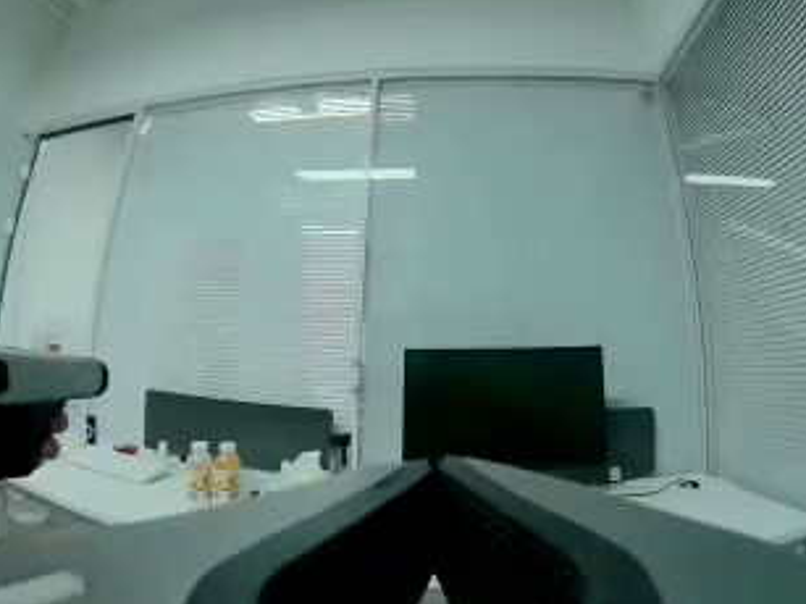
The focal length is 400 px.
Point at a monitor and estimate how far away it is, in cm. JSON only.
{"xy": [505, 405], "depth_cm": 115.5}
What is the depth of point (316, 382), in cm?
136.0
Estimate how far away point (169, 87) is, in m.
1.682
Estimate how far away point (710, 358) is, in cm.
125.6
